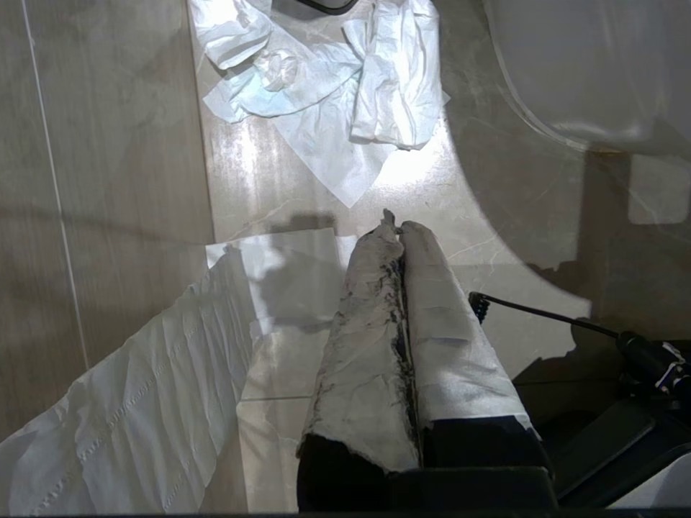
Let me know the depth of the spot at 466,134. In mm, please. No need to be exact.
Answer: Looks like 580 millimetres.
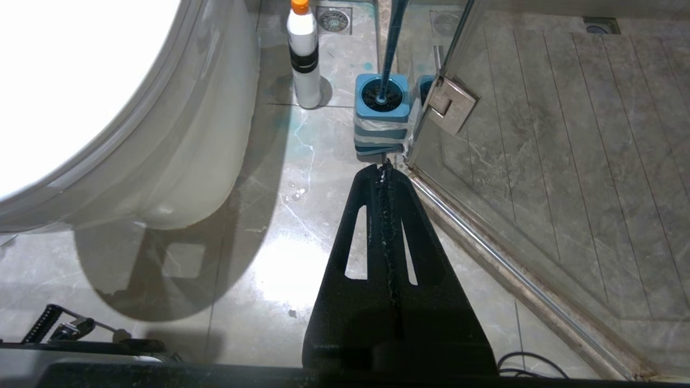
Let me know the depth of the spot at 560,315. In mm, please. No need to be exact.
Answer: Looks like 570 millimetres.
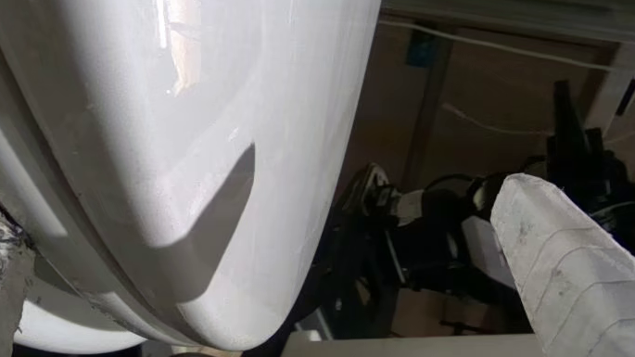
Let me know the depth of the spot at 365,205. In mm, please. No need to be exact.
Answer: Looks like 685 millimetres.
